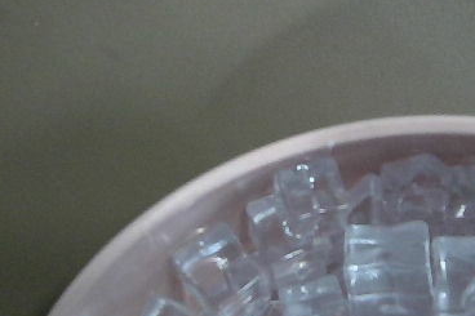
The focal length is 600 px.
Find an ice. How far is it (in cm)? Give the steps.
Location: (386, 256)
Opposite edges: (384, 226), (390, 315)
Size in pixels = √((390 − 384)² + (315 − 226)²) = 89 px
Real size ≈ 2.4 cm
Distance = focal length × real size ÷ size in pixels = 600 × 2.4 ÷ 89 = 16.2 cm
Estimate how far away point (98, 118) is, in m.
0.222
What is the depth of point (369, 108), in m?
0.218
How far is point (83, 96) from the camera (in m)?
0.221
